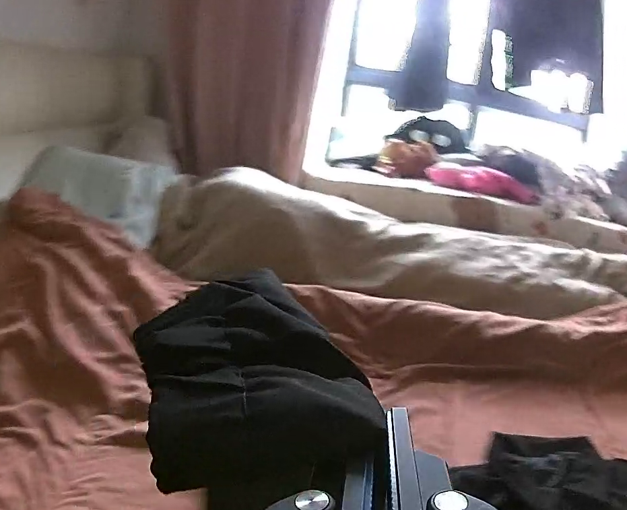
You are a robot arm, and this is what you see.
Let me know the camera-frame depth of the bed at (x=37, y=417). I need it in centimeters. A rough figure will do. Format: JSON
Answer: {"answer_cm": 48}
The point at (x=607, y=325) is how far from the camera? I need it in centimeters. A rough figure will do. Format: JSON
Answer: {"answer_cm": 71}
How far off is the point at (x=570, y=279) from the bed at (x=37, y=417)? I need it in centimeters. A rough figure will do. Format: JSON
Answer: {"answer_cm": 116}
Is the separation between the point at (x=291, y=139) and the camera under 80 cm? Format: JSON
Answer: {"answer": false}
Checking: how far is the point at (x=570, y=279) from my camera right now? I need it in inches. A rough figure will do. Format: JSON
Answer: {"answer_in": 36}
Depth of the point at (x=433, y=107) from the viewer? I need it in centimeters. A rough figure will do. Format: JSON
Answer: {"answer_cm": 175}
